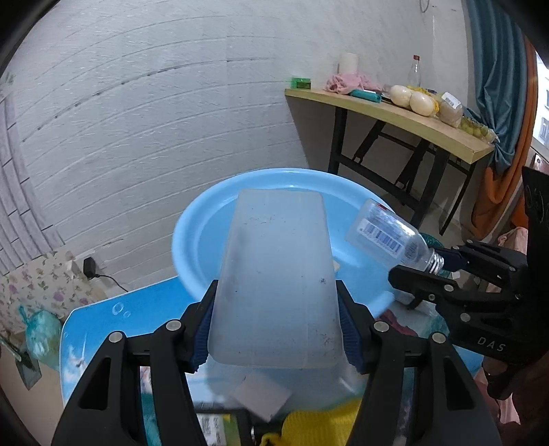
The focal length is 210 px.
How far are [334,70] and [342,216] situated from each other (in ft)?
2.213

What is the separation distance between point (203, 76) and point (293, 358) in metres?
0.642

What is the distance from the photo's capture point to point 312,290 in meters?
0.098

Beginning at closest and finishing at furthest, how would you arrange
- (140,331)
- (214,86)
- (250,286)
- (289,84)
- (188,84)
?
(250,286) → (140,331) → (188,84) → (214,86) → (289,84)

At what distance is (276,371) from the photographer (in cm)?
18.2

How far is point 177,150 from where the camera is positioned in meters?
0.547

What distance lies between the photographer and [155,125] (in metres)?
0.465

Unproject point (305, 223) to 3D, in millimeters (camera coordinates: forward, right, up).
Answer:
(124, 18, 4)

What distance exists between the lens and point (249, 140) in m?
0.651

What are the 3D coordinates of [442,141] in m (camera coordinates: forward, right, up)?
(0.256, 0.290, 0.154)

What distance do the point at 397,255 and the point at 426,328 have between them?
0.166 m

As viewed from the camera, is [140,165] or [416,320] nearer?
[416,320]

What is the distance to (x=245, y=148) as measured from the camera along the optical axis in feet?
2.175

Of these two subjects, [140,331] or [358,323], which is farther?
[140,331]

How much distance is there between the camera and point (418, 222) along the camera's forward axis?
19.88 inches

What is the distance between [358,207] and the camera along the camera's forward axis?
27.7 cm

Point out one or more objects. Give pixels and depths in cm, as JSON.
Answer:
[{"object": "round light-blue plastic basin", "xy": [202, 233], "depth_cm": 24.3}, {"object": "frosted translucent plastic box", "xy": [278, 285], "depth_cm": 9.8}, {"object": "grey block", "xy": [261, 398], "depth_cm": 14.1}]

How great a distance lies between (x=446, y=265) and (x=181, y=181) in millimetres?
679
